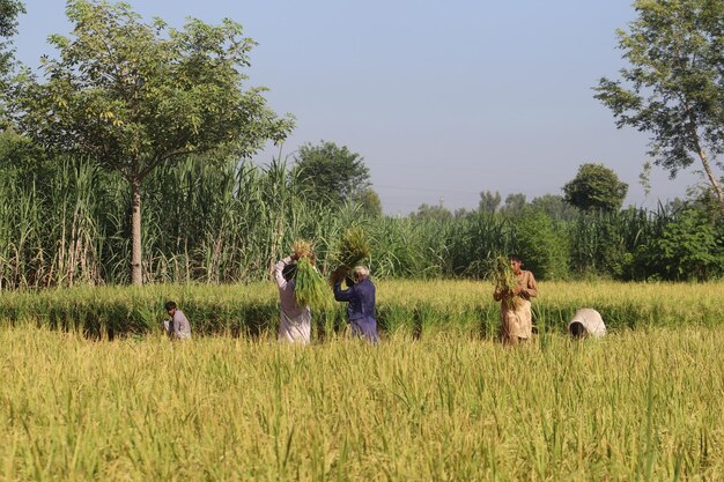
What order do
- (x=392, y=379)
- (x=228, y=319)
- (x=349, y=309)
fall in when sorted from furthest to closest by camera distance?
(x=228, y=319), (x=349, y=309), (x=392, y=379)

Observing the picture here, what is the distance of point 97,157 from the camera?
19297 millimetres

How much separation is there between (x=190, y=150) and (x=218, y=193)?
131cm

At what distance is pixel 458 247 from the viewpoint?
26234 millimetres

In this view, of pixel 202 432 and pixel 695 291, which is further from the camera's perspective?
pixel 695 291

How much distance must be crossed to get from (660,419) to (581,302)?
8.66 meters

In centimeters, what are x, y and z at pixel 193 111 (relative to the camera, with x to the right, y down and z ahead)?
(-339, -261, 1806)

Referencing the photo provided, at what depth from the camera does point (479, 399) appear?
518 centimetres

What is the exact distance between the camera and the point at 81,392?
214 inches

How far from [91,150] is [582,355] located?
1454cm

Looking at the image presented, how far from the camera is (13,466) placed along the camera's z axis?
380 cm

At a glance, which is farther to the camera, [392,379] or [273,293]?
[273,293]

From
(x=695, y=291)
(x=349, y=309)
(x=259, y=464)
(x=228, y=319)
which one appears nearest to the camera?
(x=259, y=464)

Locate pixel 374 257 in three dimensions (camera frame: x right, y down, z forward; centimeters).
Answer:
(29, 39, 2138)

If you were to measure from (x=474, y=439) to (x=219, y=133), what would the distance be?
1602 cm

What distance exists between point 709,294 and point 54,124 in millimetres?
13014

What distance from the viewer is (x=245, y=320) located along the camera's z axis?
1330 centimetres

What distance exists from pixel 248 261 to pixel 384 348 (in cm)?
1118

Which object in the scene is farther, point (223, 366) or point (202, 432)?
point (223, 366)

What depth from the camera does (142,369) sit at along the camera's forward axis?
626 centimetres

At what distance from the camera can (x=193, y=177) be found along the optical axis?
19.1 metres

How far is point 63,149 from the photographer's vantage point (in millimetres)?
18938

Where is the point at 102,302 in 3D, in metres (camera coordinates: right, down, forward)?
(-3.99, 0.94, 13.77)
